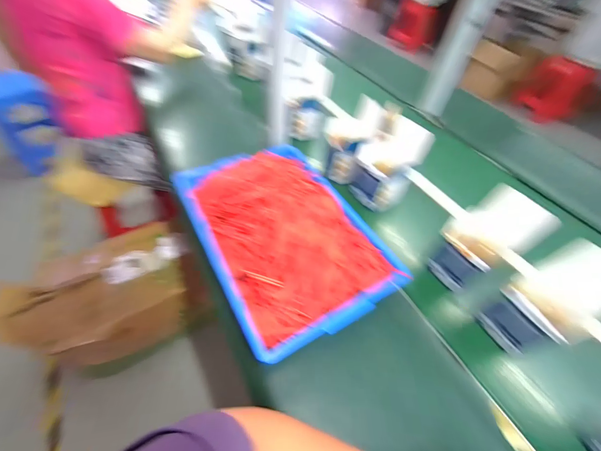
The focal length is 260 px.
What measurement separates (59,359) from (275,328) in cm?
101.8

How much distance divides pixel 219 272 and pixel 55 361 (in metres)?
0.986

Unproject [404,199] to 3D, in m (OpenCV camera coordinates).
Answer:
(0.288, -0.072, 0.727)

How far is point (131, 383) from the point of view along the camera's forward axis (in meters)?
1.005

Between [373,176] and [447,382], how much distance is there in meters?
0.393

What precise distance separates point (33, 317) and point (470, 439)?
968 millimetres

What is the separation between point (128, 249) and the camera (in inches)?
39.10

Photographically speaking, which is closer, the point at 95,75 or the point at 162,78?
the point at 95,75

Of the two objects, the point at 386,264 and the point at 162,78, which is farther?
the point at 162,78

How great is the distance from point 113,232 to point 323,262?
118.7cm

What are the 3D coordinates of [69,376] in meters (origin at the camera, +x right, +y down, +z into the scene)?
(-0.812, 0.532, 0.920)

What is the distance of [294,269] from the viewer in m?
0.459

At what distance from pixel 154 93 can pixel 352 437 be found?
1330 mm

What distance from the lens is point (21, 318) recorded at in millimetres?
652

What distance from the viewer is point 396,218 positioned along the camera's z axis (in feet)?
2.473

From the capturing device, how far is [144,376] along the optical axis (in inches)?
40.44

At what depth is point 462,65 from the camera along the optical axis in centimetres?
79.6

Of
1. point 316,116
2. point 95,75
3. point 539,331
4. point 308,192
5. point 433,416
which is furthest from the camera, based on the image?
point 95,75

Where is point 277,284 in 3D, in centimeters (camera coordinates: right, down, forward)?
(-4.0, 10.0, 44.5)

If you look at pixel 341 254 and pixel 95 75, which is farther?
pixel 95 75

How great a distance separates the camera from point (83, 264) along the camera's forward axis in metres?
0.901

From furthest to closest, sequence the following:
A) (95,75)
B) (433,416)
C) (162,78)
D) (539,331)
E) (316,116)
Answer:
(162,78) > (95,75) > (316,116) > (433,416) > (539,331)

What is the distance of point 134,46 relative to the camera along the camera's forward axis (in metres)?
0.964
